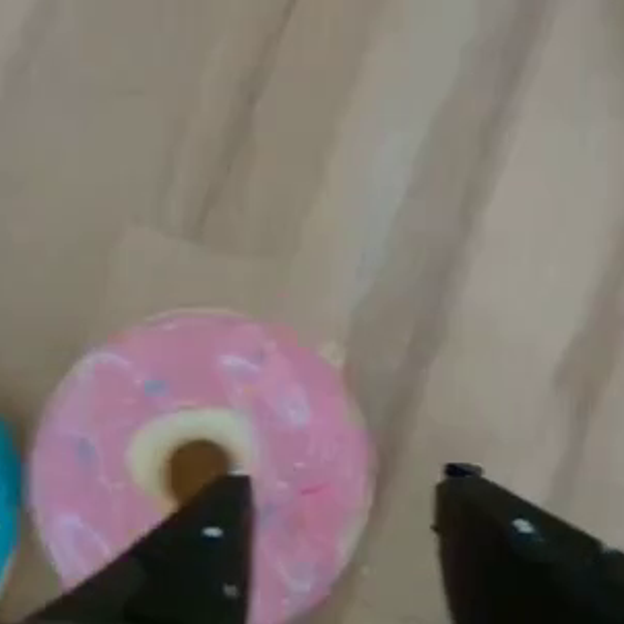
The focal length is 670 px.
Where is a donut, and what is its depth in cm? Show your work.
Location: (201, 401)
Edge pixels: (42, 420), (369, 509)
Apparent size = √((369 - 42)² + (509 - 420)²) = 339 px
True size ≈ 8.0 cm
Distance from the camera = focal length × true size / apparent size = 670 × 8.0 / 339 = 15.8 cm
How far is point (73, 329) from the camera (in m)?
0.186
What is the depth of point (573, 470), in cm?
18.6
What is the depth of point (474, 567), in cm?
8.9
